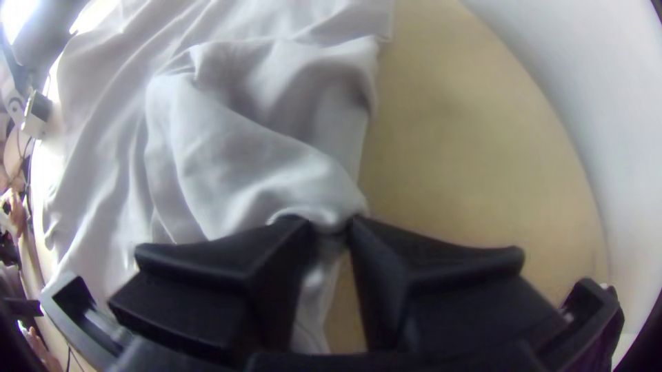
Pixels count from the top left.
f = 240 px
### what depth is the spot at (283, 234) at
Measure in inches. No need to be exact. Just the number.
3

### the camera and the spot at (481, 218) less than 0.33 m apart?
Yes

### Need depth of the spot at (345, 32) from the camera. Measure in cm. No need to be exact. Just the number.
17

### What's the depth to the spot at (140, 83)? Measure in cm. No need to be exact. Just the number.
16

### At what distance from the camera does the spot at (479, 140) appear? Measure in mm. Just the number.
158

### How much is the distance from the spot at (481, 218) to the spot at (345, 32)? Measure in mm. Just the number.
175

